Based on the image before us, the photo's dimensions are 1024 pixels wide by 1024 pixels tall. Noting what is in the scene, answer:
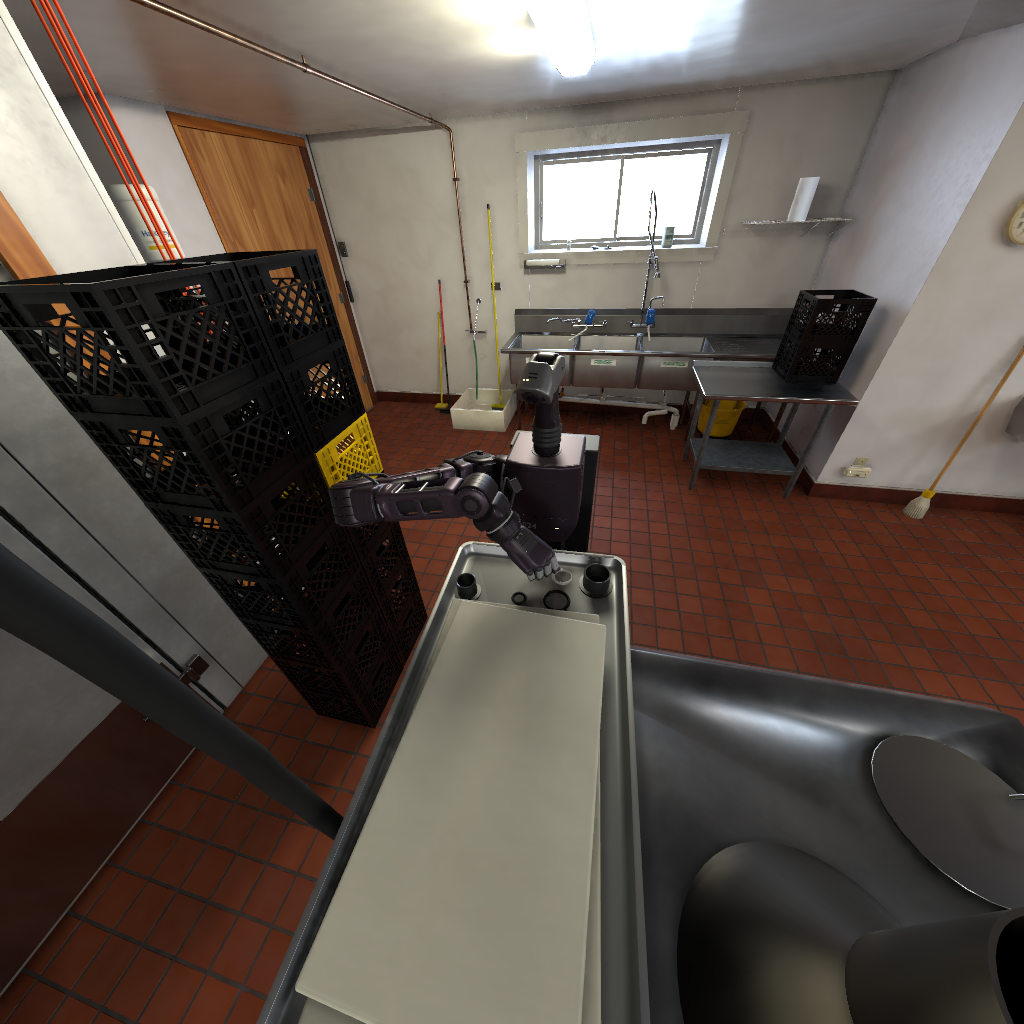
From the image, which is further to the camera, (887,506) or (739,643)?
(887,506)

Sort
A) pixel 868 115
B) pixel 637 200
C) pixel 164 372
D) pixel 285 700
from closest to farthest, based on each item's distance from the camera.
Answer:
pixel 164 372, pixel 285 700, pixel 868 115, pixel 637 200

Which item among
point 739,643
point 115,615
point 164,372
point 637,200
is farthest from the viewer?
point 637,200

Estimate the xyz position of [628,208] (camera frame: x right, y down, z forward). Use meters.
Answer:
(1.252, -3.262, 4.081)

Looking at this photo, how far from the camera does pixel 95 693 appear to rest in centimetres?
135.9

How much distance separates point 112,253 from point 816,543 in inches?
151.20

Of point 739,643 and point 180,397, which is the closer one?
point 180,397

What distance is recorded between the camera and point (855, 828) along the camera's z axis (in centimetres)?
47.8

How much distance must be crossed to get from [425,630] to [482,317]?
4.105 metres

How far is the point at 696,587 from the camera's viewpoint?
235.9cm

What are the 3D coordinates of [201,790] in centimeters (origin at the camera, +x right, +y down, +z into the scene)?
(-133.5, 119.7, 163.3)

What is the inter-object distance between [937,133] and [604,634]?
11.691 feet

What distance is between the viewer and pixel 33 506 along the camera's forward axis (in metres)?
1.167

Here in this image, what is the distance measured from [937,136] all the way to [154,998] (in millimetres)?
5136

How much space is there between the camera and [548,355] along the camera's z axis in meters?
0.738

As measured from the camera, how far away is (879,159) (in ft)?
8.517

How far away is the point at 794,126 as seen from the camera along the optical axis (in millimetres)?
2761

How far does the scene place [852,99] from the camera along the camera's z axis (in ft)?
8.623

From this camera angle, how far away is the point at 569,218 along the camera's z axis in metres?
4.245

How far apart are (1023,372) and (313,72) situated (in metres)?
4.207

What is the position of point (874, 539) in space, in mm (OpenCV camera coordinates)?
(2493, 189, 2612)

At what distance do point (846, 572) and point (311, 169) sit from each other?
5437mm
